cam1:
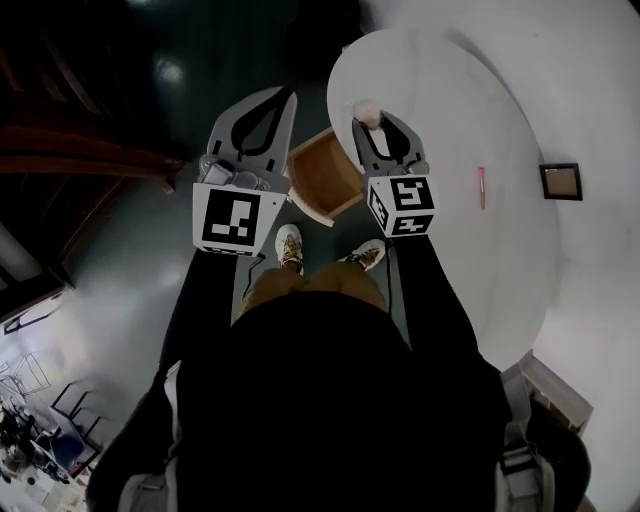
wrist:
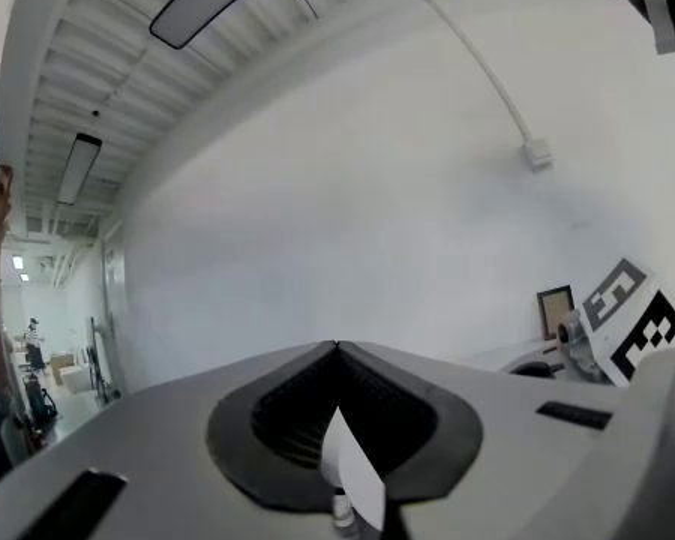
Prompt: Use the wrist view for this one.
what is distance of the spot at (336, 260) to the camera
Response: 86.5 centimetres

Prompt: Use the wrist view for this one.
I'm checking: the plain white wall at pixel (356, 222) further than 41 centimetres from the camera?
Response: Yes

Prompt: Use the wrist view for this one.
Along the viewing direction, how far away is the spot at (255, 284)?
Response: 104.8 centimetres

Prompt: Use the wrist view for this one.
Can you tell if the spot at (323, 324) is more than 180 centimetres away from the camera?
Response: No

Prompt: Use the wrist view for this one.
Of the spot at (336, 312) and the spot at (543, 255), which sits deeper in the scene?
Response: The spot at (336, 312)

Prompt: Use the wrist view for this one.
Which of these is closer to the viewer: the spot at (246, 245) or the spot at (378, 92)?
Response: The spot at (378, 92)

